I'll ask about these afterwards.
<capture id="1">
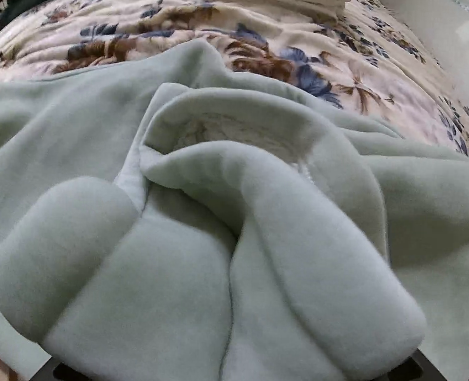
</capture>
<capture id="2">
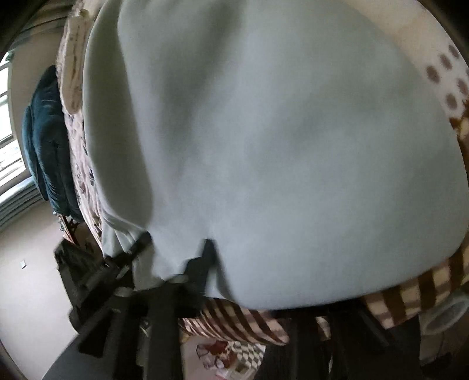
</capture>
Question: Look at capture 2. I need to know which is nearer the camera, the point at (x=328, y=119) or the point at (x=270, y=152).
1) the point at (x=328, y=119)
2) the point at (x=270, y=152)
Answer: 1)

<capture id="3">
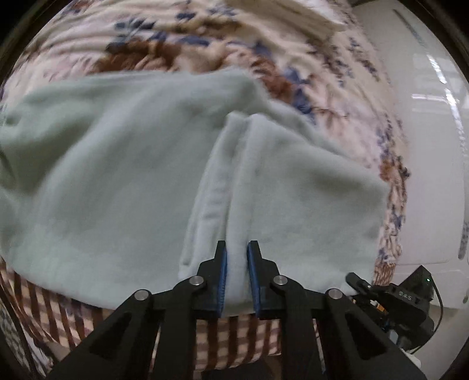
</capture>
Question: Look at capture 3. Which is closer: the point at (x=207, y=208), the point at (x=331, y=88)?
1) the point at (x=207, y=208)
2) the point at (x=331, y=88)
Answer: 1)

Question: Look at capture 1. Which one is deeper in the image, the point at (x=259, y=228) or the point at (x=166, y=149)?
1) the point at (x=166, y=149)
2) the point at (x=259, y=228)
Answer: 1)

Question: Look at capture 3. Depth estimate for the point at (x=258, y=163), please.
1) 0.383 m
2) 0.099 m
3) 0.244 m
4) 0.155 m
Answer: 4)

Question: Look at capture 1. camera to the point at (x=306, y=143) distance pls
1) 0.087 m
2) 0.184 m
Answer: 1)

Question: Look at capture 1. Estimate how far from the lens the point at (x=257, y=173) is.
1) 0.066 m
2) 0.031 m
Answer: 1)

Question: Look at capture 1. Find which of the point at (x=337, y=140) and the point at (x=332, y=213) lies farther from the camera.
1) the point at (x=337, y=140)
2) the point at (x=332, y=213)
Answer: 1)

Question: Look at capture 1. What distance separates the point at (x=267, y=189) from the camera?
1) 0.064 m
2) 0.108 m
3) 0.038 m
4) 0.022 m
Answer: 1)

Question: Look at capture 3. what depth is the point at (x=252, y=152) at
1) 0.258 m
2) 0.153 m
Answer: 2)

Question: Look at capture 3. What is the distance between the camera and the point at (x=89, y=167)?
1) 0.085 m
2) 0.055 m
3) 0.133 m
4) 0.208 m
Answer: 3)

